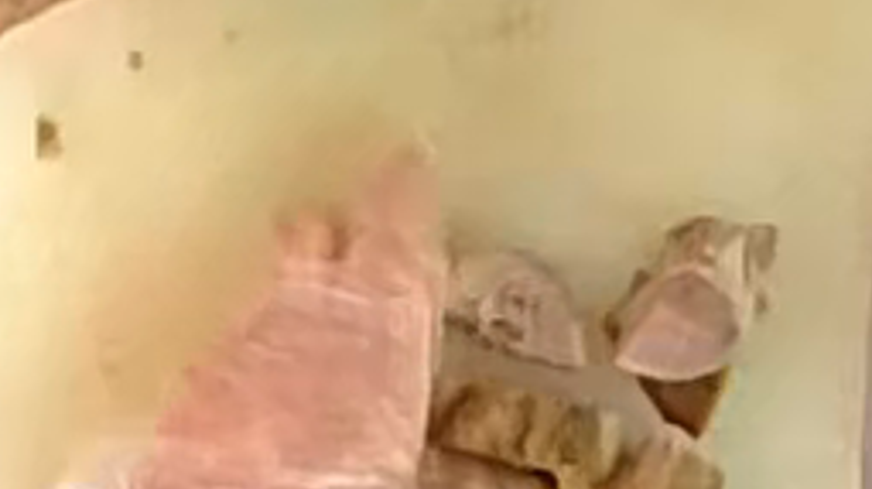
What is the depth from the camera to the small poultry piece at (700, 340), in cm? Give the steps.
Edges: (759, 223), (668, 424)
Physical size across the view ≈ 5.9 cm
Apparent size = √((759 - 668)² + (424 - 223)²) = 221 px
Focal length ≈ 2170 px
Distance = focal length · physical size / apparent size = 2170 · 5.9 / 221 = 57.9 cm
